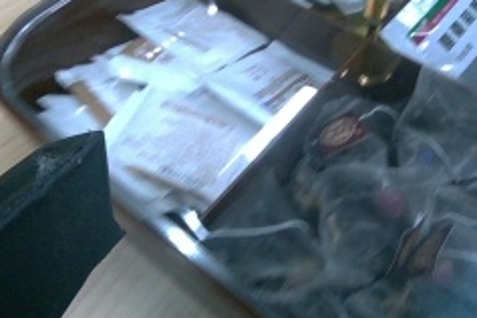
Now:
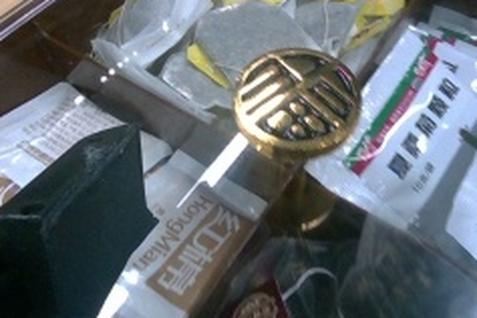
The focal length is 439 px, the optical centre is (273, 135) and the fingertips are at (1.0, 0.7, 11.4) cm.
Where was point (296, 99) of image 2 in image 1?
out of view
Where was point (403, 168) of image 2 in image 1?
[449, 44]
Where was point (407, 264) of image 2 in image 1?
[452, 105]
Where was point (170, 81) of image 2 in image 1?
out of view
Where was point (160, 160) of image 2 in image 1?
[260, 45]
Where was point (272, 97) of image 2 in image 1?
out of view
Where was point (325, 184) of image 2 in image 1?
[391, 45]
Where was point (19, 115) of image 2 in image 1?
[156, 9]
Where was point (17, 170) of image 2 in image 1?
[159, 41]
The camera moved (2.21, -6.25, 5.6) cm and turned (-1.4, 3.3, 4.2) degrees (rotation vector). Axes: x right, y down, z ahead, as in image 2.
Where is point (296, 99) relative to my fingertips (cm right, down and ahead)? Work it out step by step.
Match in image 1: out of view, so can't triangulate
Depth by eye ≈ 11.0 cm
Right of the camera = (x − centre x) × depth / focal length = (296 − 273) × 11.0 / 439 = 0.6 cm
Down from the camera = (y − centre y) × depth / focal length = (99 − 135) × 11.0 / 439 = -0.9 cm
Offset = (right, down, depth) − fingertips = (0.6, -0.9, 11.0) − (1.0, 0.7, 11.4) = (-0.4, -1.6, -0.4) cm
If I closed now, would that point be between the fingertips? maybe
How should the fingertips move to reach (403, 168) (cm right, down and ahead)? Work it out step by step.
Match in image 1: (449, 44)
Lens distortion: small
Corrected for the turn = (449, 44) rotated by (1.4, -3.3, -4.2) degrees = (414, 23)
Parallax in y = 23 − 168 = -145 px
Pixels from centre = 23 − 135 = -112 px
Depth = (focal length × move down − pixels from centre × move ahead) / parallax = (439 × (-6.25) − (-112) × 5.6) / (-145) = (-2743.75 − (-627.2)) / (-145) = -2116.55 / (-145) = 14.6 cm
Right of the camera = (x − centre x) × depth / focal length = (403 − 273) × 14.6 / 439 = 4.3 cm
Down from the camera = (y − centre y) × depth / focal length = (168 − 135) × 14.6 / 439 = 1.1 cm
Offset = (right, down, depth) − fingertips = (4.3, 1.1, 14.6) − (1.0, 0.7, 11.4) = (3.3, 0.4, 3.2) cm
If I closed now, would that point be between the fingertips? no
